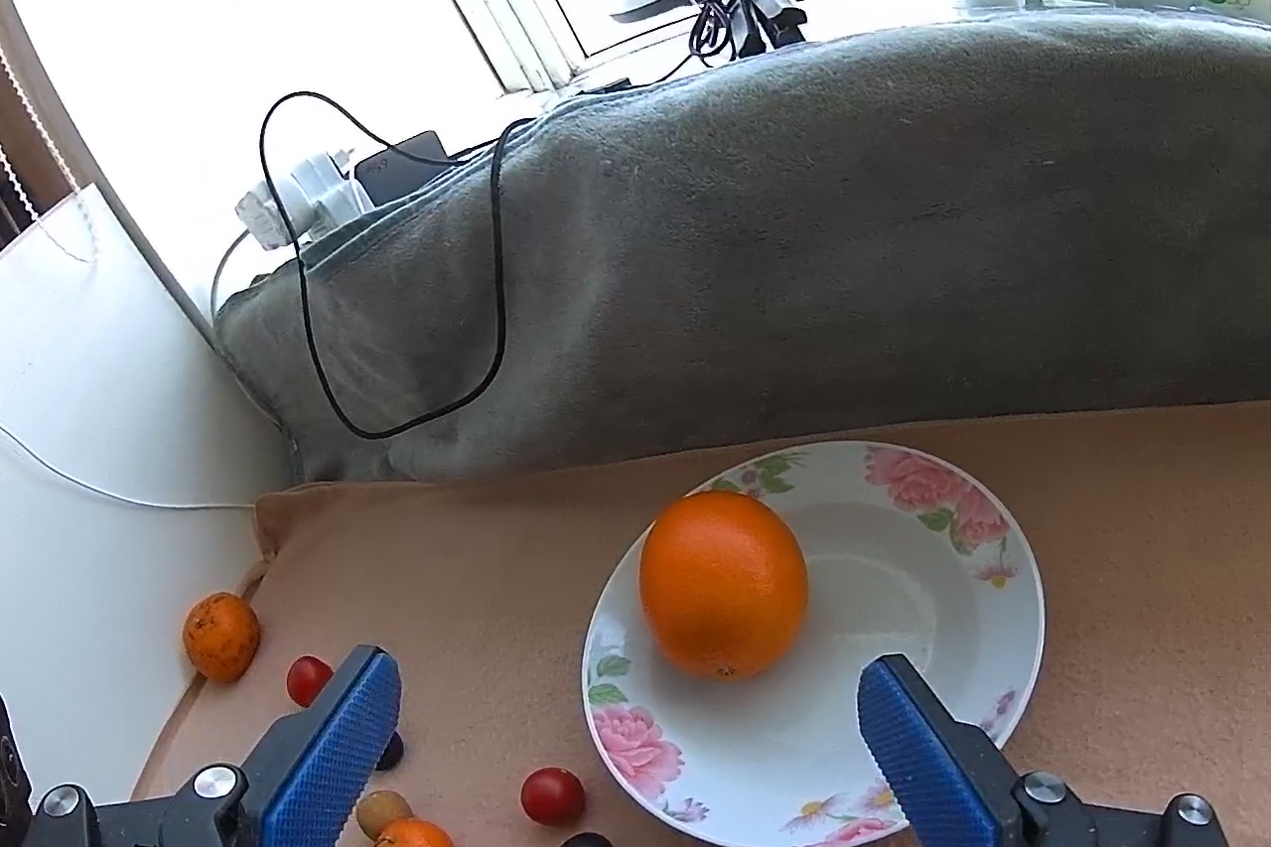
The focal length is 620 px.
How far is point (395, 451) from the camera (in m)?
0.451
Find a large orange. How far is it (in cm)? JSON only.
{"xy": [722, 584], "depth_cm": 20.7}
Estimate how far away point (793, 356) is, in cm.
25.8
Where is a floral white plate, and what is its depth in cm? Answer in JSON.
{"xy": [1007, 645], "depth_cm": 17.4}
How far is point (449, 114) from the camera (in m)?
0.768
